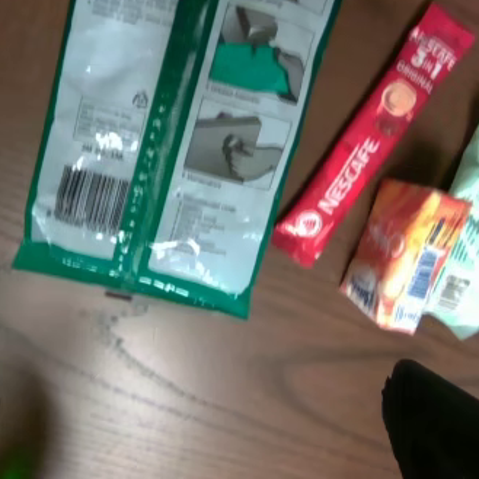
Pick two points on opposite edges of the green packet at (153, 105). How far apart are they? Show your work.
Actual size ~ 13.1 cm
Edges: (53, 84), (297, 136)
Size in pixels = sqrt((297 - 53)**2 + (136 - 84)**2) = 249 px
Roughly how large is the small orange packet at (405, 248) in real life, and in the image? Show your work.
Actual size ~ 7.2 cm
Edges: (376, 322), (429, 188)
Size in pixels = sqrt((429 - 376)**2 + (322 - 188)**2) = 144 px
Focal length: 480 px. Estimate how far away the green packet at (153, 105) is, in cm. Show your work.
Depth = focal length * actual size / size in pixels = 480 * 13.1 / 249 = 25.3 cm
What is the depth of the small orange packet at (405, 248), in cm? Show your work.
Depth = focal length * actual size / size in pixels = 480 * 7.2 / 144 = 24.0 cm
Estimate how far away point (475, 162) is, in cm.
25.8
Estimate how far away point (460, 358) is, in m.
0.31
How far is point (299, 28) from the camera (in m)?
0.24
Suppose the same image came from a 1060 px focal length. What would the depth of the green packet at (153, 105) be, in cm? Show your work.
Depth = focal length * actual size / size in pixels = 1060 * 13.1 / 249 = 55.8 cm
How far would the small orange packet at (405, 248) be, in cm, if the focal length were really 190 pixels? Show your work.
Depth = focal length * actual size / size in pixels = 190 * 7.2 / 144 = 9.5 cm
